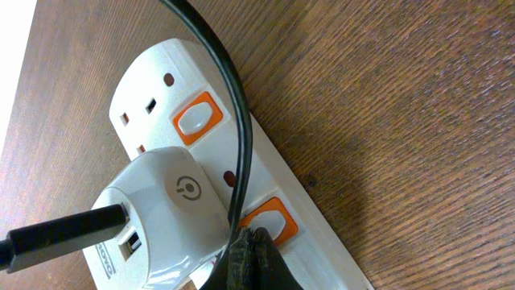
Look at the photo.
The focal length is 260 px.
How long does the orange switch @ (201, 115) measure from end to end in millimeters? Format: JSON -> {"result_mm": 21}
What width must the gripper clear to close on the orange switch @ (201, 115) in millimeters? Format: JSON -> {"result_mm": 14}
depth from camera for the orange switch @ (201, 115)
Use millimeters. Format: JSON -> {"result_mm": 112}
